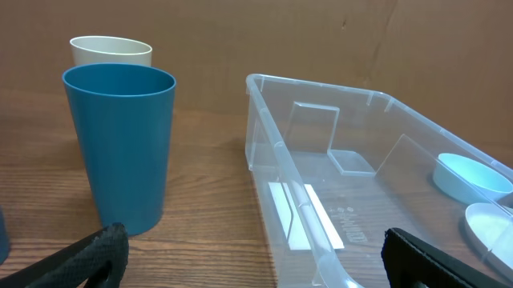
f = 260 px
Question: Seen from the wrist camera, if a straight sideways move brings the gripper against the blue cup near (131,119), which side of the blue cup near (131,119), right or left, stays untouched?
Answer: left

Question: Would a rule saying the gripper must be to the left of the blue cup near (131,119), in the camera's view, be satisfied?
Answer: no

